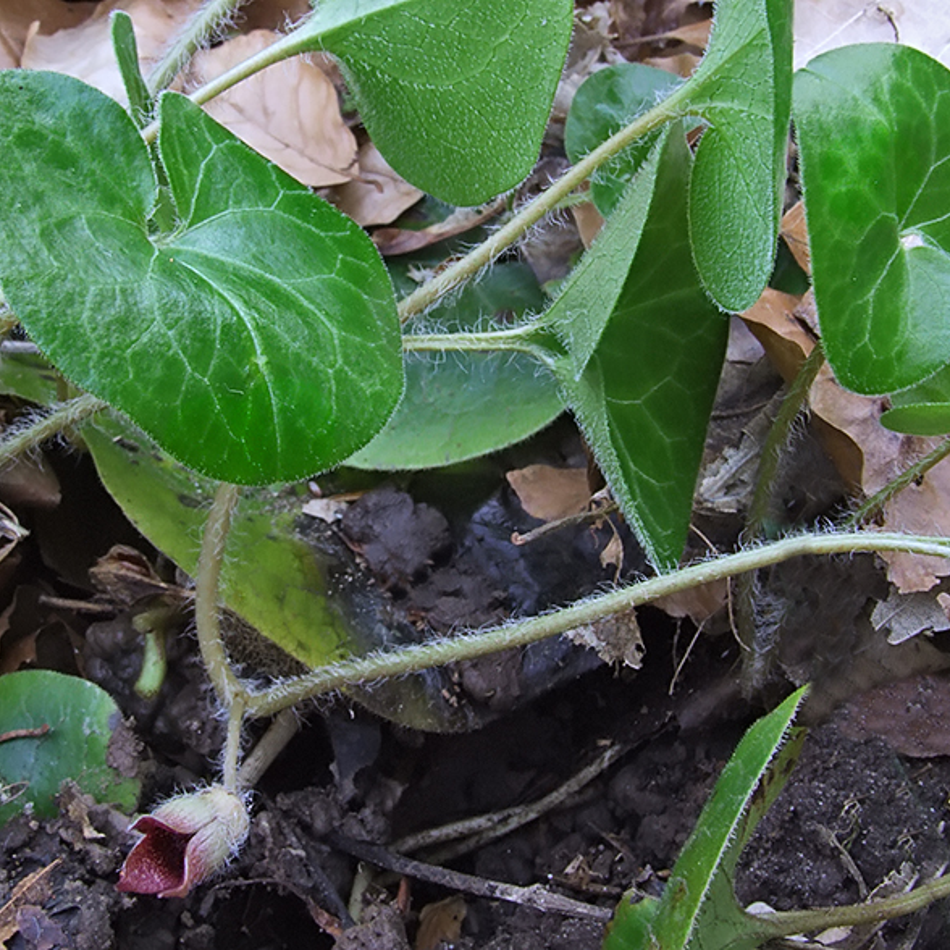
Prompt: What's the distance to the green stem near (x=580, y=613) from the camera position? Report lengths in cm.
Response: ~14 centimeters.

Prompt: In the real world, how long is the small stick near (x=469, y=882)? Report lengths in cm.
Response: ~3 centimeters.

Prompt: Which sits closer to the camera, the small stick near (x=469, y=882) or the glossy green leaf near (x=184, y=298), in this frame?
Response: The glossy green leaf.

